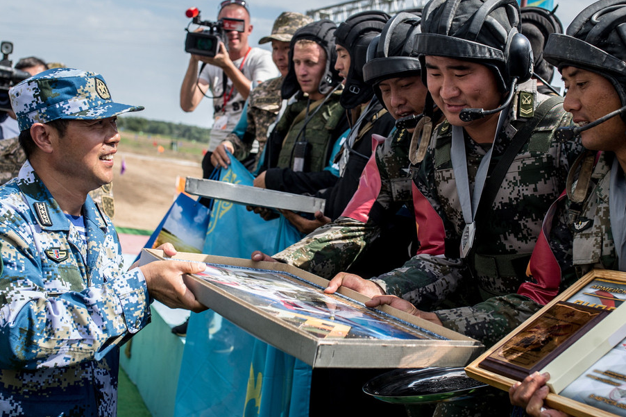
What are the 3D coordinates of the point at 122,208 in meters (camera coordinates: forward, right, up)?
(18.06, -5.37, 0.00)

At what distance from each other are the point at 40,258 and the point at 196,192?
1.31m

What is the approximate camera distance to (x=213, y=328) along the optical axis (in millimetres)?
4017

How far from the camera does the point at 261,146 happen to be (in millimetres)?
4926

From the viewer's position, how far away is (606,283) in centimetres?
186

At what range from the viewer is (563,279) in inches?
86.2

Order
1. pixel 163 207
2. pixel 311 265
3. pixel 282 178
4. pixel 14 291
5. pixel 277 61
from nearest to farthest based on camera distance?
pixel 14 291 < pixel 311 265 < pixel 282 178 < pixel 277 61 < pixel 163 207

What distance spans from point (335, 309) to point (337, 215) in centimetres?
150

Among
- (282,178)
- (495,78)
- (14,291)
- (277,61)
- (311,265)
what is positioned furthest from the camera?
(277,61)

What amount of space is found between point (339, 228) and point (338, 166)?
0.82 metres

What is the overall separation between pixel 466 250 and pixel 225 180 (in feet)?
8.39

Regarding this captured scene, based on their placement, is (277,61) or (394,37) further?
(277,61)

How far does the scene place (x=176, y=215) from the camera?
4648 mm

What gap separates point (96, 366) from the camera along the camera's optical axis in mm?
2416

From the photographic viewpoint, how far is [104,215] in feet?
9.39

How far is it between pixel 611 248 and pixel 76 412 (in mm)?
1898

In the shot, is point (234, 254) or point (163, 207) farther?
point (163, 207)

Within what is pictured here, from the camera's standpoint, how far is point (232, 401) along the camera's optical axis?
3.73 metres

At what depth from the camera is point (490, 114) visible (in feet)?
8.07

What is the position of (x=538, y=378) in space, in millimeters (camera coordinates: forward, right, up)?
(1536, 535, -404)

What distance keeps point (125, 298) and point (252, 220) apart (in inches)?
78.0

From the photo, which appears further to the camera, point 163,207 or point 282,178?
point 163,207

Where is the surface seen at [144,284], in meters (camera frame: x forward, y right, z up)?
(2.30, -0.60, -0.27)
